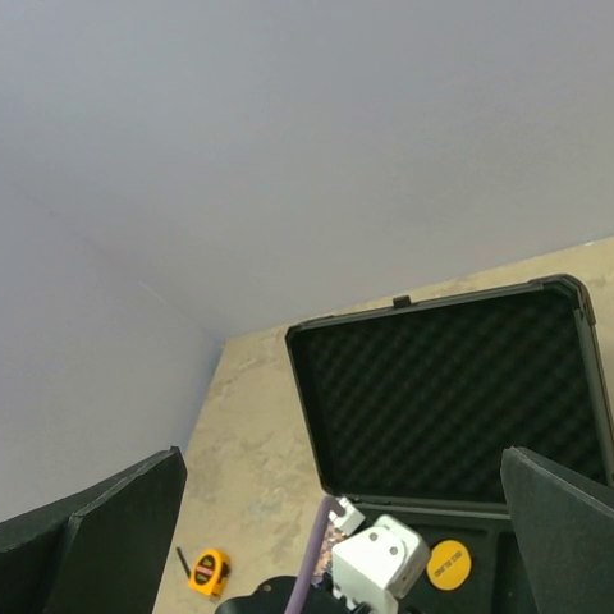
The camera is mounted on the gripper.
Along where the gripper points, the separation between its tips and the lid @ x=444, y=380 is 288 mm.
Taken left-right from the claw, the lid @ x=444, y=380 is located 100 mm to the right.
